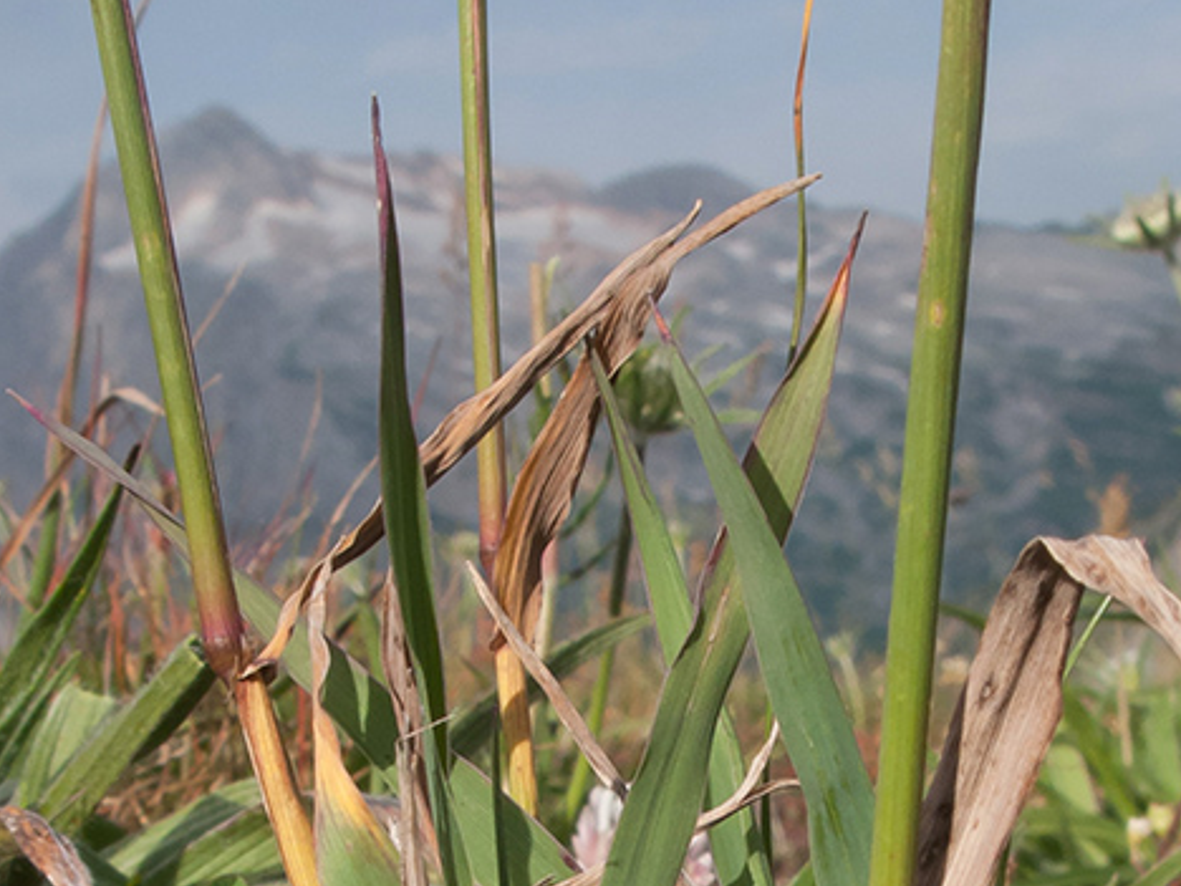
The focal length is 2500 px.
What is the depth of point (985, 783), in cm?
20.1
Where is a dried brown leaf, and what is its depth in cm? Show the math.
Location: (528, 374)
Endpoints: (263, 655), (808, 177)
Size in pixels = √((808 - 263)² + (655 - 177)²) = 725 px
Actual size ≈ 6.2 cm
Distance from the camera = focal length × actual size / size in pixels = 2500 × 6.2 / 725 = 21.4 cm
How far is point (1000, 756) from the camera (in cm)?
20.0
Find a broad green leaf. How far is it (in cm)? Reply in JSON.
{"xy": [793, 685], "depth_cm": 20.3}
